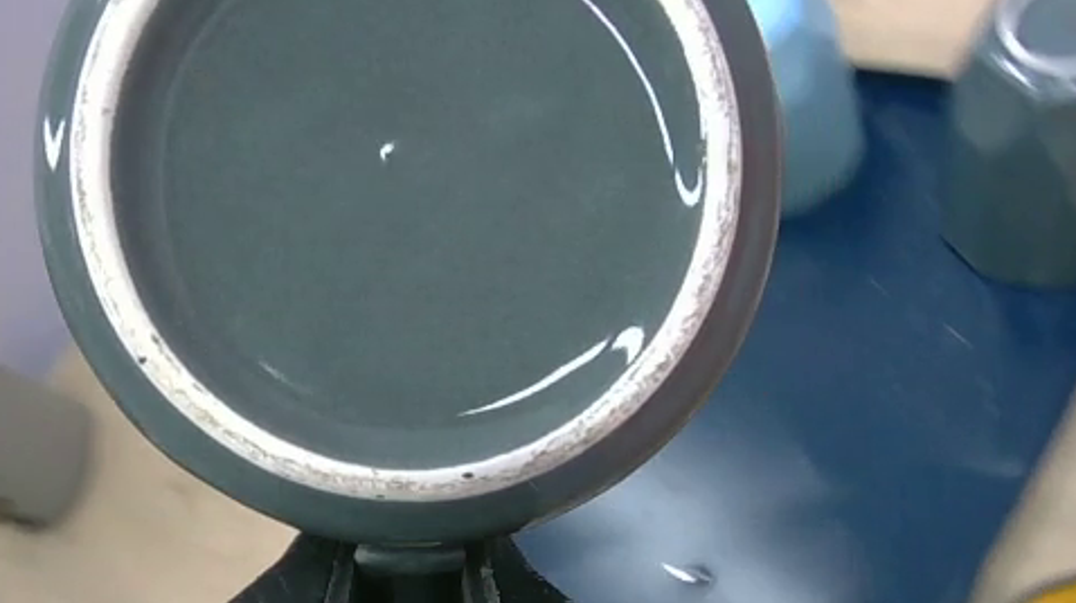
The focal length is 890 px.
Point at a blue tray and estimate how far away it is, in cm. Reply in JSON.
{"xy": [845, 480], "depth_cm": 38.3}
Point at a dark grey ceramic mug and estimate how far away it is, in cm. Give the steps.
Location: (410, 127)
Endpoints: (39, 196), (777, 196)
Size in pixels = 777 - 39 = 738 px
Actual size ~ 7.7 cm
Distance from the camera = focal length * actual size / size in pixels = 890 * 7.7 / 738 = 9.3 cm
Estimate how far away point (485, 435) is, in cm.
9.5
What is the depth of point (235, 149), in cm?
9.2
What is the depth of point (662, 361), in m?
0.093
